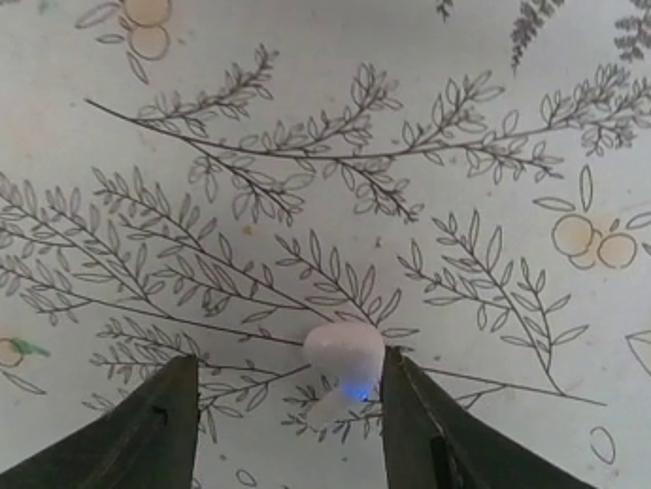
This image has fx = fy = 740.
Operator: Tell me how far it is between pixel (606,340) and pixel (100,172). Use m. No need to be exact.
Robot: Straight line: 0.12 metres.
Operator: Tell me how far it is between pixel (385,261) and pixel (46,274). Use m. No need to be exact.
Robot: Straight line: 0.08 metres.
Operator: Tell me how far it is between pixel (140,261) and pixel (76,153). Use m. No need to be exact.
Robot: Straight line: 0.03 metres.
Operator: How far does the camera sit from pixel (46,274) in m? No need to be exact.
Robot: It's about 0.18 metres away.
Operator: So how far away from us is pixel (140,261) in this picture in m? No need to be exact.
Robot: I'd say 0.18 metres.
Operator: Depth of pixel (385,261) from the viewer in m? No need to be exact.
Robot: 0.17 metres from the camera.
